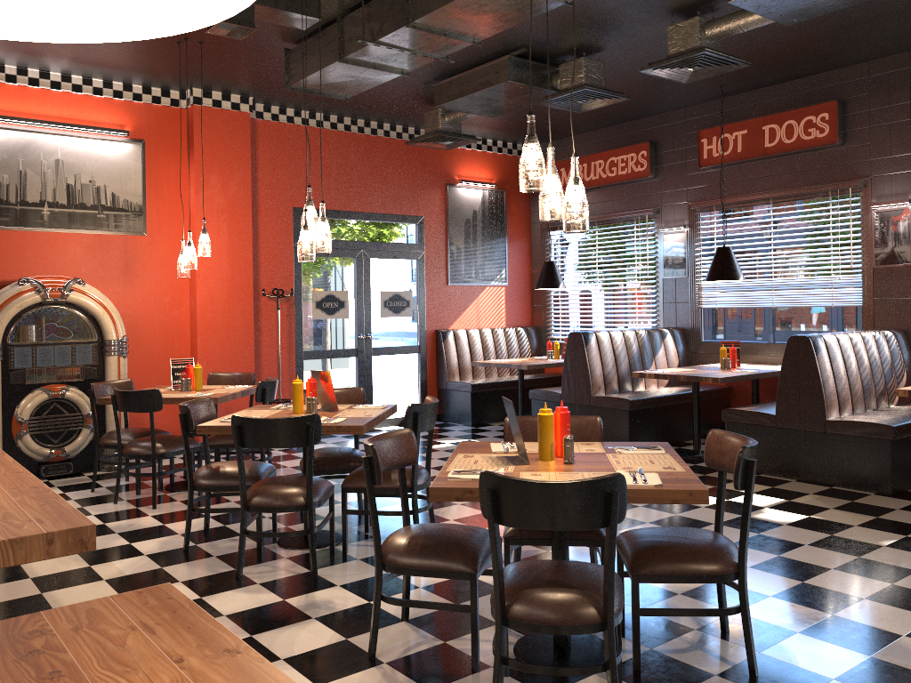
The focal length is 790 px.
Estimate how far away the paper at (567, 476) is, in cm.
286.7
